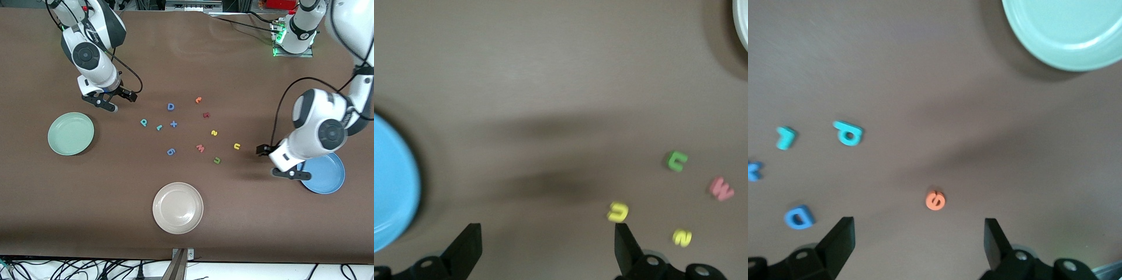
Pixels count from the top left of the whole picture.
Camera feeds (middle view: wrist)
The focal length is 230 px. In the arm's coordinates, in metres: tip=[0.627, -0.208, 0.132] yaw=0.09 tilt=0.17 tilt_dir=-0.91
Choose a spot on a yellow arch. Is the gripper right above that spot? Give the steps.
Yellow arch: at (618, 211)
Where the gripper would land: (545, 165)
Gap right in the image ≈ 0.101 m
Gap up in the image ≈ -0.073 m
Image right, in the arm's axes = (cos(yaw), sin(yaw)) = (cos(0.09), sin(0.09)) = (0.996, 0.090)
Image up, in the arm's axes = (-sin(yaw), cos(yaw)) = (-0.090, 0.996)
Move = gap right · image right + gap up · image up = 0.101 · (0.996, 0.090) + (-0.073) · (-0.090, 0.996) = (0.107, -0.064) m
New position = tip + move = (0.627, -0.208) + (0.107, -0.064) = (0.734, -0.272) m
Length of the move = √(0.107² + (-0.064)²) = 0.125 m
Lined up (within 0.02 m)? 0.125 ≥ 0.02, so no
